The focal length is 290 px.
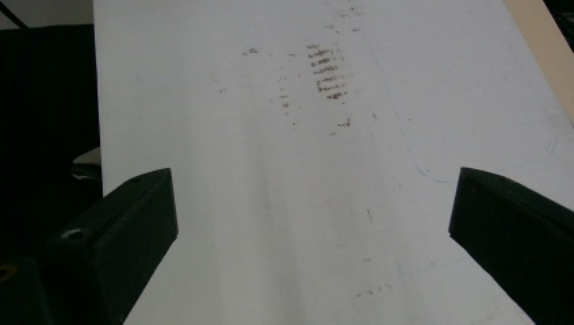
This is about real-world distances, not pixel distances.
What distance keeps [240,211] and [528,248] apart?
9.01 inches

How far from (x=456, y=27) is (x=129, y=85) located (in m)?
0.388

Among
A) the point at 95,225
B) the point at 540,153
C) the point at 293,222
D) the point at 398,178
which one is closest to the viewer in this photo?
the point at 95,225

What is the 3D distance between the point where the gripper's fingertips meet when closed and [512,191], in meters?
0.062

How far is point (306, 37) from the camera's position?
0.336 m

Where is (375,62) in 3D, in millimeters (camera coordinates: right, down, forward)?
(103, -114, 335)

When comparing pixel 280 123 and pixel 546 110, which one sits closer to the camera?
pixel 280 123

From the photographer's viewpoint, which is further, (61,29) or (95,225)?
(61,29)

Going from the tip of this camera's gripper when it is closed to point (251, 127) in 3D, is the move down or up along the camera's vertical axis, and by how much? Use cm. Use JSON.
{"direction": "up", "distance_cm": 4.4}

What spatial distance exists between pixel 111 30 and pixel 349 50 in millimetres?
264

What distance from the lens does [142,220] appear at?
0.245 ft

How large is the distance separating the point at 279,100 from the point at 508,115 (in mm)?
260

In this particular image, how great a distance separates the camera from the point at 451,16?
36.5 centimetres

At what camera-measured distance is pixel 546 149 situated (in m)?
0.323

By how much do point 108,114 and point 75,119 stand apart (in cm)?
20.2

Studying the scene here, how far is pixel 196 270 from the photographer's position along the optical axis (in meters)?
0.256

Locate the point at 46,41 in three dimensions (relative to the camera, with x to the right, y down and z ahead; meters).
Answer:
(-0.350, -0.178, 0.427)

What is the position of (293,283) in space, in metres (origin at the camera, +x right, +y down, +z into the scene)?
(0.006, 0.107, 0.259)

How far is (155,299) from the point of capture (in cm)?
24.7

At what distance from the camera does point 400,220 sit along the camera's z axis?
285 mm

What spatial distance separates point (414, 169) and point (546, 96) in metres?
0.197

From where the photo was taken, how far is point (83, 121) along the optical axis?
44.1 centimetres

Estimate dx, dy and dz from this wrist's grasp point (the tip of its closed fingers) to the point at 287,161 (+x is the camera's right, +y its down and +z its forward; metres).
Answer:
(-0.007, -0.009, 0.179)

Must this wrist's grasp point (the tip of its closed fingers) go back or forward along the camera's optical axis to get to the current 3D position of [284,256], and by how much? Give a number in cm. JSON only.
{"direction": "forward", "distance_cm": 15.3}

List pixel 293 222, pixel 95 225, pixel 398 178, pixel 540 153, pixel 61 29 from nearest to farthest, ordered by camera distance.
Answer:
pixel 95 225, pixel 293 222, pixel 398 178, pixel 540 153, pixel 61 29

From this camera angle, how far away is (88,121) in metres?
0.444

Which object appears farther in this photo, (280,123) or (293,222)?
(280,123)
